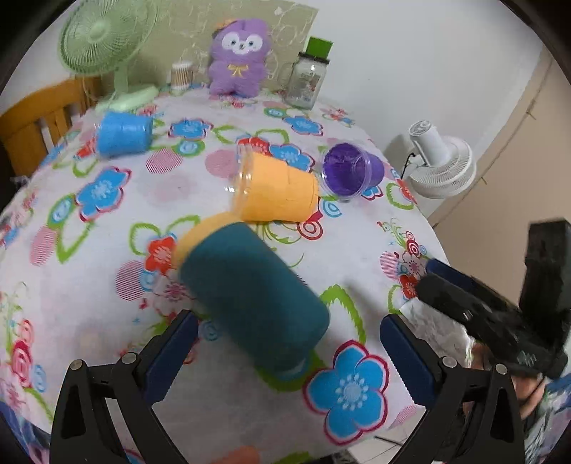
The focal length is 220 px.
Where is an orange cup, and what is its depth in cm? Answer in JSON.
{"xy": [276, 190], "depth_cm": 18.1}
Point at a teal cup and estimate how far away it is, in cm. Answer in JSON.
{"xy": [249, 303], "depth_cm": 12.9}
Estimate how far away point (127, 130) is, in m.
0.197
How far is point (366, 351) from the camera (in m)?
0.177
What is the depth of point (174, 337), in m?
0.082
